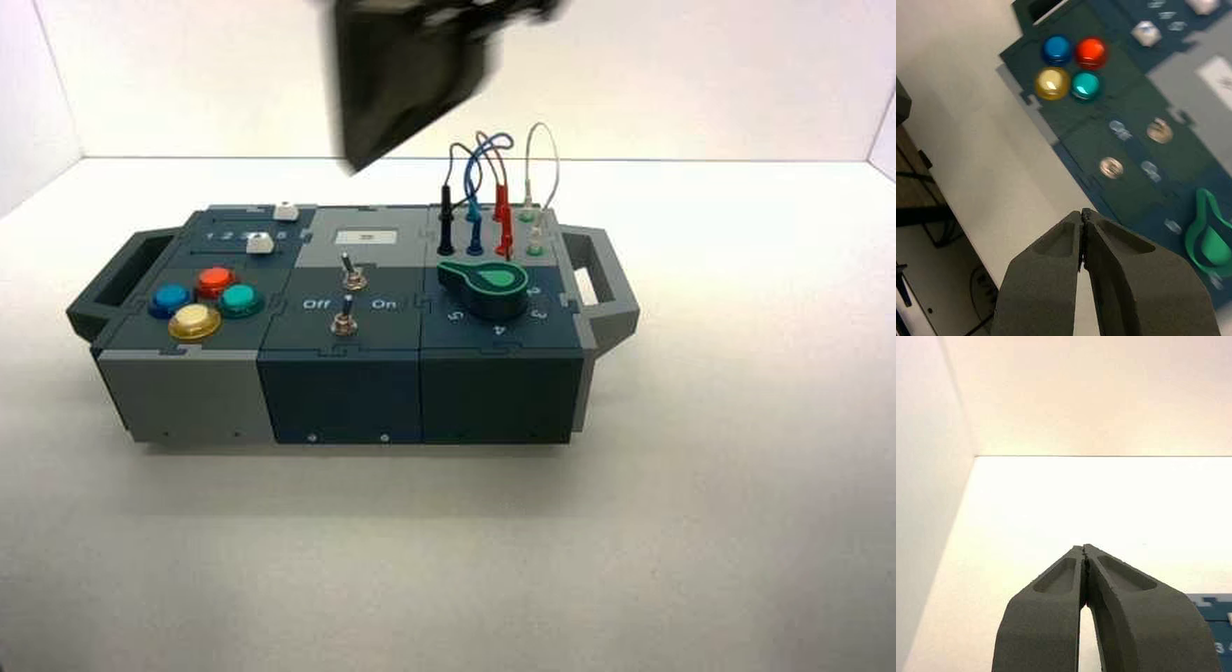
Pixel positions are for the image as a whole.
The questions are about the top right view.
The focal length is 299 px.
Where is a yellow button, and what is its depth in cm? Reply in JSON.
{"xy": [1053, 83], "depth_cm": 28.1}
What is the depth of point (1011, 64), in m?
0.297
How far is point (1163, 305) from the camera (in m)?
0.070
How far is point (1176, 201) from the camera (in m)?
0.259
